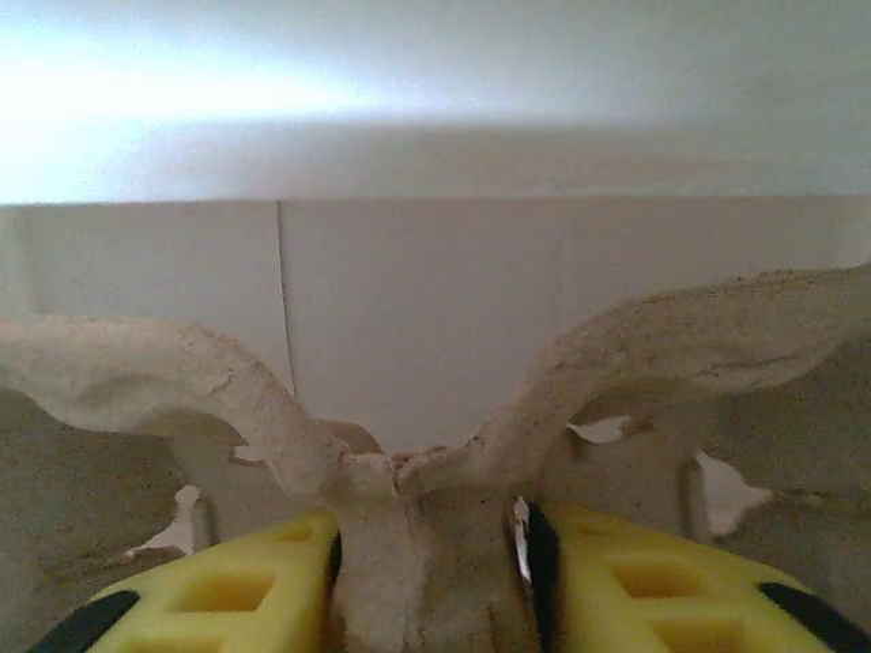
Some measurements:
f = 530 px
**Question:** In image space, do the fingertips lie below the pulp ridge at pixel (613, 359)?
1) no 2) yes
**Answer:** 2) yes

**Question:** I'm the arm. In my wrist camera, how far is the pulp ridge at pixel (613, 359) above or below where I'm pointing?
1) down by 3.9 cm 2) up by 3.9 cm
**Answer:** 2) up by 3.9 cm

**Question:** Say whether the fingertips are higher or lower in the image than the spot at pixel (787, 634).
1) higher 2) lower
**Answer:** 1) higher

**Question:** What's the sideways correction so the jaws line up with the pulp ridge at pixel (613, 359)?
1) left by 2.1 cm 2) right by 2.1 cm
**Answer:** 2) right by 2.1 cm

